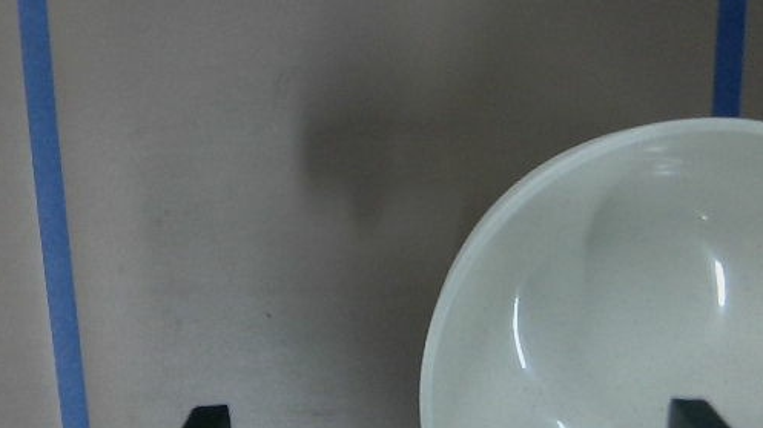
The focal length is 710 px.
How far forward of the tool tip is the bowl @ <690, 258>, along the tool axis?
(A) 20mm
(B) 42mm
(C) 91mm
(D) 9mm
(C) 91mm
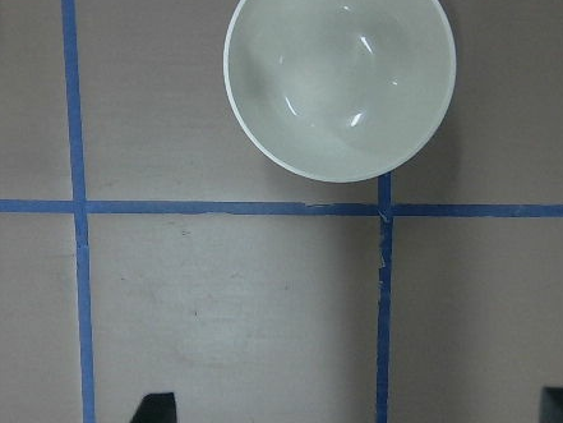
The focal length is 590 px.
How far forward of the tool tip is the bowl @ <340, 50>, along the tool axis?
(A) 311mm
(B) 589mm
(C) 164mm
(A) 311mm
